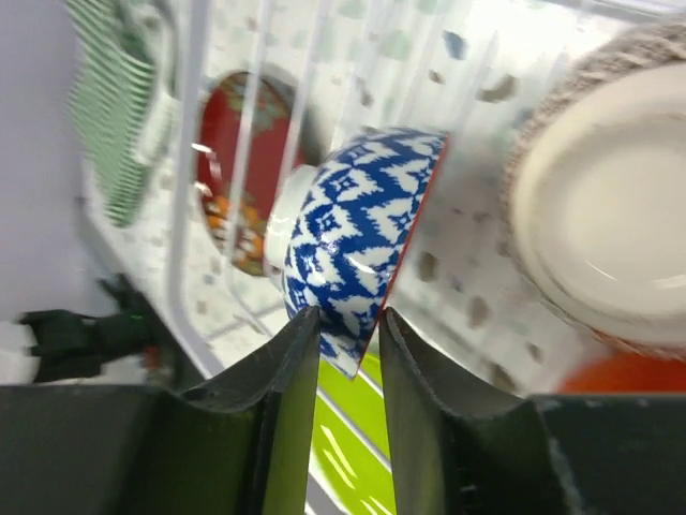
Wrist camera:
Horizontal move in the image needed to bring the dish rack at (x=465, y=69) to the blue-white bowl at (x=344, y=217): left.
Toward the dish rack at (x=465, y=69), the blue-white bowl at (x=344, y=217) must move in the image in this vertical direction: up.
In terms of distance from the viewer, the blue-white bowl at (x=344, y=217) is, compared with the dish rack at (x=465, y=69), closer.
